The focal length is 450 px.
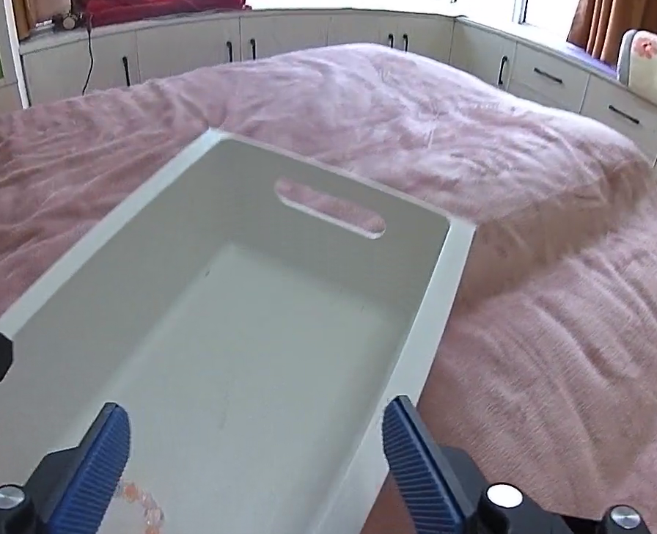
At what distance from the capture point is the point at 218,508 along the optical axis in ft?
0.718

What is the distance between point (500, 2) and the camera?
84.49 inches

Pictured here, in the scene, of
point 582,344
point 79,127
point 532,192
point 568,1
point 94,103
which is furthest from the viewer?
point 568,1

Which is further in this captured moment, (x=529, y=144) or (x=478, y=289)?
(x=529, y=144)

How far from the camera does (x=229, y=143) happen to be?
0.941 ft

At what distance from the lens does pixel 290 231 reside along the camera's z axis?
32.1 centimetres

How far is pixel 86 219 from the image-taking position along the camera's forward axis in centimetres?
43.4

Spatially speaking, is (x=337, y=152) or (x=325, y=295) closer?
(x=325, y=295)

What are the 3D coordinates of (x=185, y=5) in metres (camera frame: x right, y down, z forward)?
(-0.427, -0.853, 1.225)

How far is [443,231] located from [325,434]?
0.140 m

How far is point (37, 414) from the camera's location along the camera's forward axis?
7.71 inches

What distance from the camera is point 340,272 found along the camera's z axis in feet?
1.060

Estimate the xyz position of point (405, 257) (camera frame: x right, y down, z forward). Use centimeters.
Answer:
(5.0, -0.6, 28.8)

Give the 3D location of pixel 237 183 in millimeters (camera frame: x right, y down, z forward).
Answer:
(-62, -59, 308)

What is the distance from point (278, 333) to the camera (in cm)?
30.6

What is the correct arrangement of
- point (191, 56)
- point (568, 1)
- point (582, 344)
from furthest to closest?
point (568, 1) > point (191, 56) > point (582, 344)

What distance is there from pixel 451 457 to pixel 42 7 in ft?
5.167

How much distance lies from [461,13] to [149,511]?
7.531 ft

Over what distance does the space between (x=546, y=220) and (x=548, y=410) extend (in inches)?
8.76

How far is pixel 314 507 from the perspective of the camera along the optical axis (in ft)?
0.740

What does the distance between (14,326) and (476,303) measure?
0.325 m

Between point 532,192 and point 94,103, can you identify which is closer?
point 532,192

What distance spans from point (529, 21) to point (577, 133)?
6.625ft
